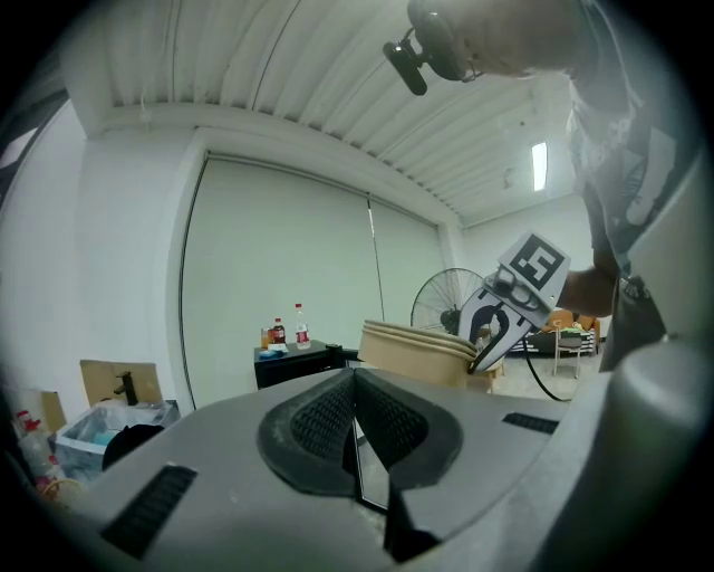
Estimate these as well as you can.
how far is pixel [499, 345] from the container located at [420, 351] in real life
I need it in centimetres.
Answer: 10.6 cm
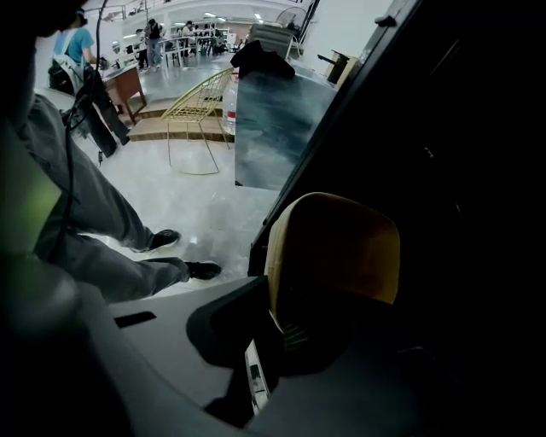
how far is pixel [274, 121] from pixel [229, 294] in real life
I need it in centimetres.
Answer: 68.0 cm
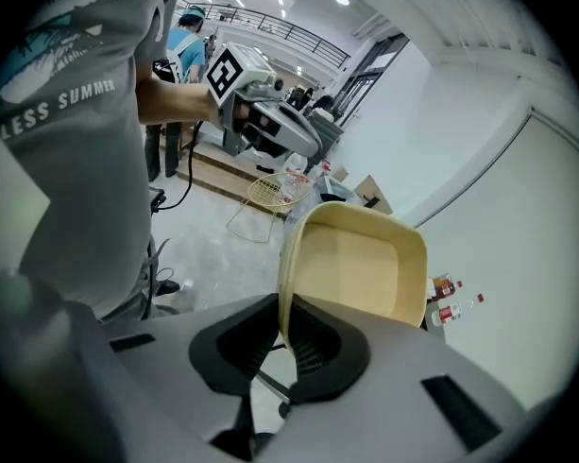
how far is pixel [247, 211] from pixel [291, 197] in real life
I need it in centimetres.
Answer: 52.6 cm
